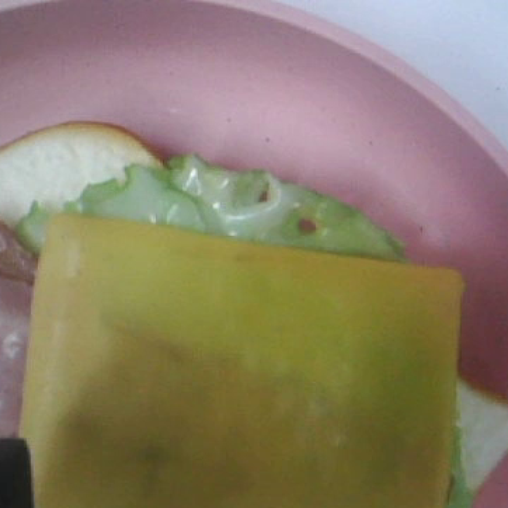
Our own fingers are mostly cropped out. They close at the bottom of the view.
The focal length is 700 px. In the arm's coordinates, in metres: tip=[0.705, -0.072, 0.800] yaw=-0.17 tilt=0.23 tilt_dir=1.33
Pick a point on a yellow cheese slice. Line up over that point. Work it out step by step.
Yellow cheese slice: at (236, 427)
Going straight down, the gripper lands at: (279, 459)
Offset right in the image: about -0.008 m
Offset up in the image: about 0.006 m
Image right, in the arm's axes = (cos(yaw), sin(yaw)) = (cos(-0.17), sin(-0.17)) = (0.986, -0.169)
Image up, in the arm's axes = (-sin(yaw), cos(yaw)) = (0.169, 0.986)
Move = offset right * image right + offset up * image up = -0.008 * (0.986, -0.169) + 0.006 * (0.169, 0.986) = (-0.007, 0.007) m
Goal = tip + move = (0.705, -0.072) + (-0.007, 0.007) = (0.698, -0.065) m
Distance to move = sqrt((-0.007)^2 + 0.007^2) = 0.010 m
Lined up before moving (within 0.02 m)? 0.010 < 0.02, so yes
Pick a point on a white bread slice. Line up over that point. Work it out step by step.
White bread slice: at (47, 167)
Going straight down, the gripper lands at: (279, 459)
Offset right in the image: about -0.048 m
Offset up in the image: about 0.057 m
Image right, in the arm's axes = (cos(yaw), sin(yaw)) = (cos(-0.17), sin(-0.17)) = (0.986, -0.169)
Image up, in the arm's axes = (-sin(yaw), cos(yaw)) = (0.169, 0.986)
Move = offset right * image right + offset up * image up = -0.048 * (0.986, -0.169) + 0.057 * (0.169, 0.986) = (-0.038, 0.064) m
Goal = tip + move = (0.705, -0.072) + (-0.038, 0.064) = (0.667, -0.008) m
Distance to move = sqrt((-0.038)^2 + 0.064^2) = 0.074 m
Lined up before moving (within 0.02 m)? 0.074 >= 0.02, so no
